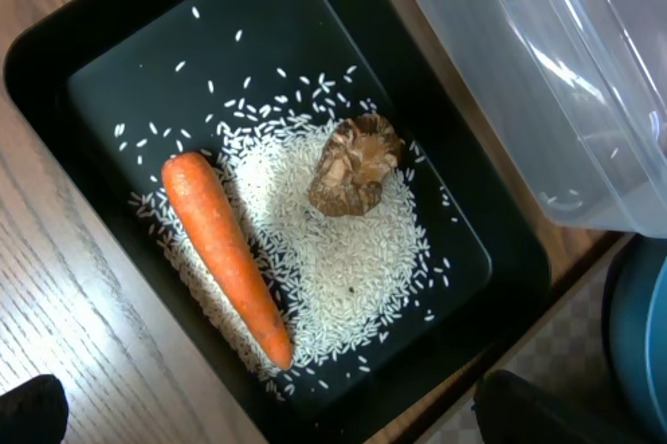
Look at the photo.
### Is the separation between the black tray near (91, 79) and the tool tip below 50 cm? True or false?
true

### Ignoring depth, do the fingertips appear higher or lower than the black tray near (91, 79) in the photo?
lower

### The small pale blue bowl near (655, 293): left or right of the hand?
right

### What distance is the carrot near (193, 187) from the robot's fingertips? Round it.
15 cm

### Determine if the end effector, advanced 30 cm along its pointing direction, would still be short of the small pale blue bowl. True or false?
false

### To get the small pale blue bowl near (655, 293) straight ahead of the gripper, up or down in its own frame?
down

